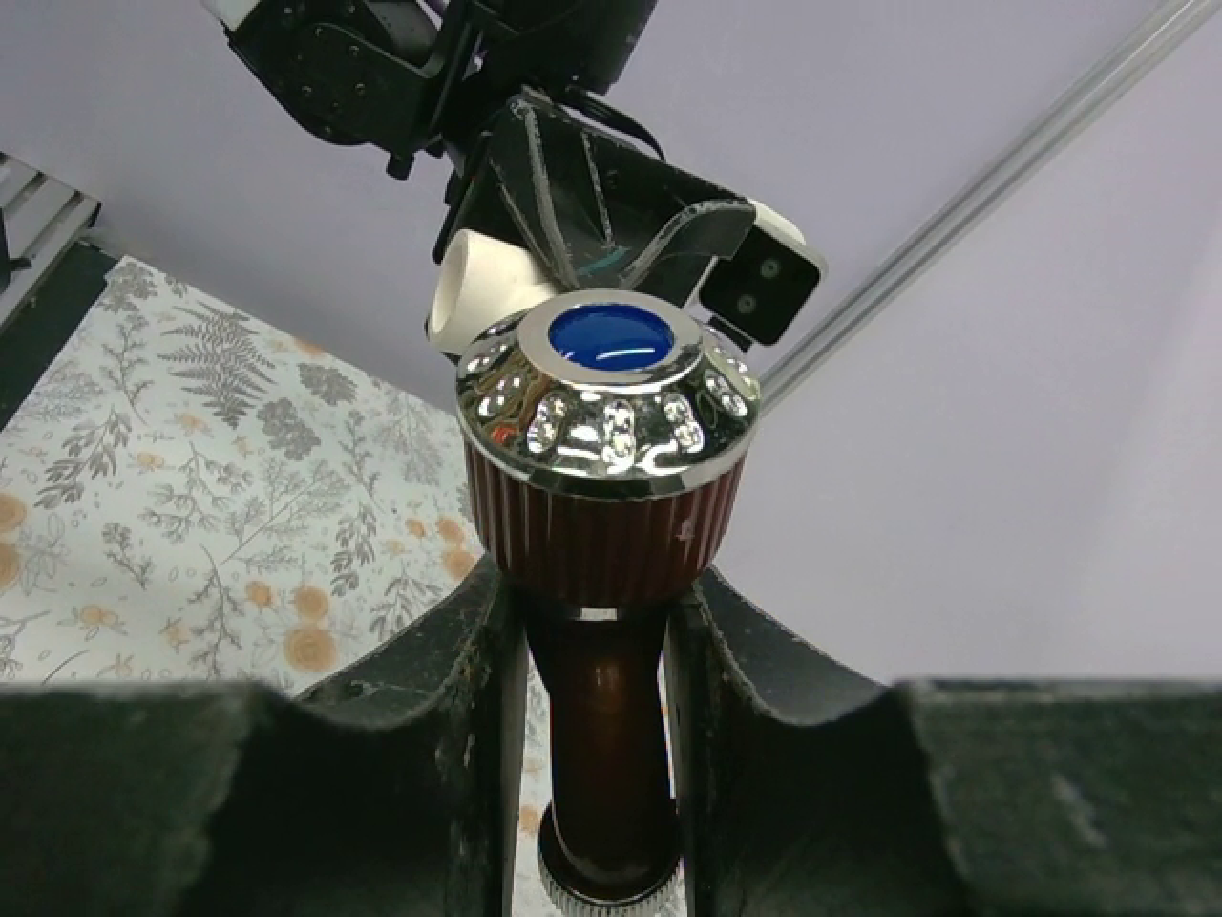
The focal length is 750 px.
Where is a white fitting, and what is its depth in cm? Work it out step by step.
Position in the image: (489, 281)
Edges: (431, 310), (525, 251)
Span in pixels = √((525 − 431)² + (310 − 251)²) = 111 px
True span ≈ 3.2 cm
Distance = focal length × true span ÷ span in pixels = 750 × 3.2 ÷ 111 = 21.6 cm
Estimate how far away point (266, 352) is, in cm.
71.7
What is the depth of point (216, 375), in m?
0.656
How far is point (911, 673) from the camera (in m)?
0.686
